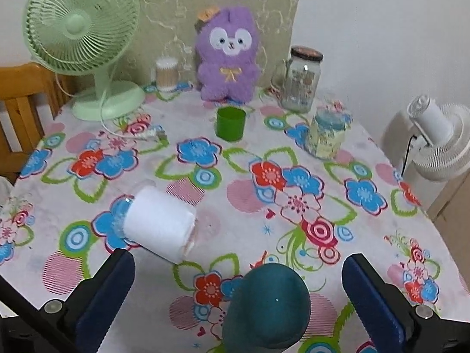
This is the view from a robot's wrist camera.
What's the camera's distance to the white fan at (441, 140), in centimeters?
63.9 cm.
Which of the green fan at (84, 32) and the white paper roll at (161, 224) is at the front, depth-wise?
The white paper roll.
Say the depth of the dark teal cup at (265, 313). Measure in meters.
0.147 m.
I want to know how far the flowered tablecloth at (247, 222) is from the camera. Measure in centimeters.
34.3 cm.
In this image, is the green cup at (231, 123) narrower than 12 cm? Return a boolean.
True
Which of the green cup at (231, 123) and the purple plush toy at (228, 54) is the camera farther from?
The purple plush toy.
